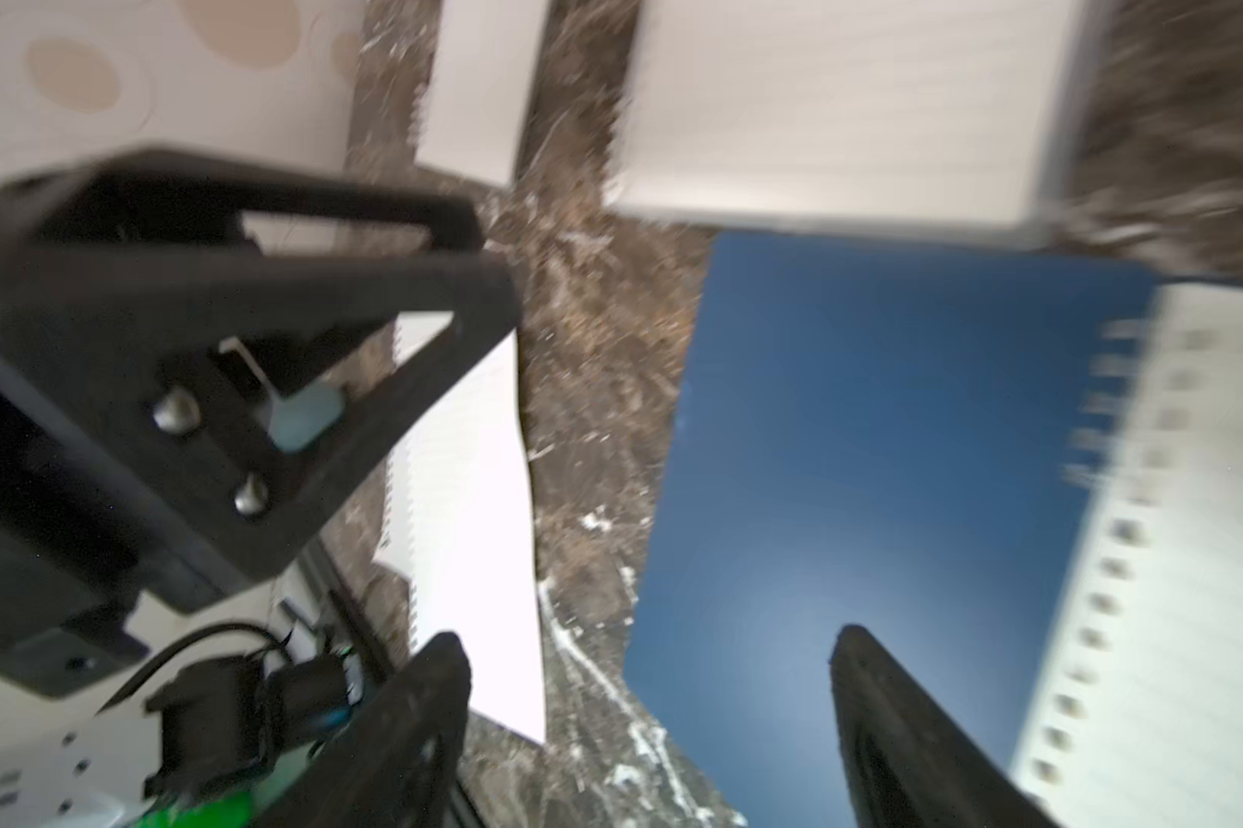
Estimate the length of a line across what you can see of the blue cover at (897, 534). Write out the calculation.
Actual size ≈ 14.6 cm
Edge pixels: (665, 481), (1065, 574)
Size in the image = √((1065 - 665)² + (574 - 481)²) = 411 px
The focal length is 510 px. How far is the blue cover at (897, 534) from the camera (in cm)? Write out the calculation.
Distance = focal length · actual size / size in the image = 510 · 14.6 / 411 = 18.1 cm
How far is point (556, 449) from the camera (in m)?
0.300
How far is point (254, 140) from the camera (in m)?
0.567
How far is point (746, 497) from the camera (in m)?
0.214
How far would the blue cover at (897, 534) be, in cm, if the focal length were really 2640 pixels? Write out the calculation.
Distance = focal length · actual size / size in the image = 2640 · 14.6 / 411 = 93.8 cm
